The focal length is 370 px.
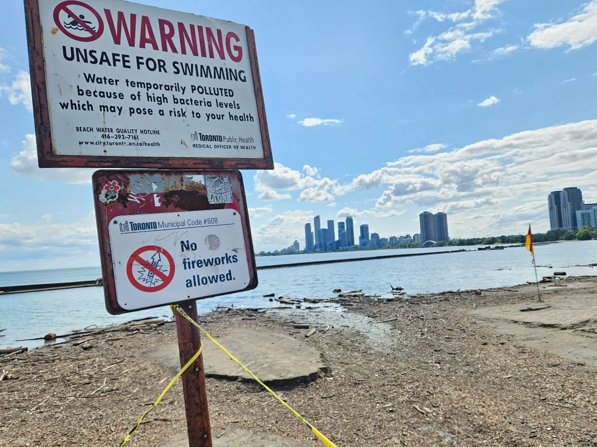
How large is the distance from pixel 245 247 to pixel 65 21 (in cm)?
183

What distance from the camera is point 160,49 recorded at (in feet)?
8.57

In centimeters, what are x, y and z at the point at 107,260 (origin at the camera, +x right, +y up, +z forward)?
(-112, -22, 221)

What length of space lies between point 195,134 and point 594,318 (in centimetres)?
1235

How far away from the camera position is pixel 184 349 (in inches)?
97.3

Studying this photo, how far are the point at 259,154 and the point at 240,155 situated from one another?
159mm

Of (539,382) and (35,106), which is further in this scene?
(539,382)

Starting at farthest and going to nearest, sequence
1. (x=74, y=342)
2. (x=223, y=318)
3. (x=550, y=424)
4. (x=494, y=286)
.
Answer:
(x=494, y=286) → (x=223, y=318) → (x=74, y=342) → (x=550, y=424)

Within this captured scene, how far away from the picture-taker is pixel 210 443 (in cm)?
260

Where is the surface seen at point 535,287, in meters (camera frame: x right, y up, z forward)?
(13.84, -3.75, 21.47)

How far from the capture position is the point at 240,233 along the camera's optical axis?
2.66 m

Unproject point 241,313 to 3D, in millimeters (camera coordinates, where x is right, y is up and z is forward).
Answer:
(-2701, -4282, 17823)

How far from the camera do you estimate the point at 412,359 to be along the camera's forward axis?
7.85 meters

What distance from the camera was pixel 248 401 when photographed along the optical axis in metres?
5.83

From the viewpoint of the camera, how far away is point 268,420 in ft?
16.5

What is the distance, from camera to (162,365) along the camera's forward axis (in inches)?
327

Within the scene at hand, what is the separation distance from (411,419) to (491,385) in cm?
197

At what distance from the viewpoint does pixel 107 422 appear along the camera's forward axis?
5565mm

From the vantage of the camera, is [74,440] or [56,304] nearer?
[74,440]

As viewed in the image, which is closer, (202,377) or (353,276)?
(202,377)

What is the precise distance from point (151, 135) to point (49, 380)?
804 cm

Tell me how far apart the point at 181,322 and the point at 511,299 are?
18.5 meters

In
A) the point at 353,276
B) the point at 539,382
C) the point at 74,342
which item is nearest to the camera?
the point at 539,382
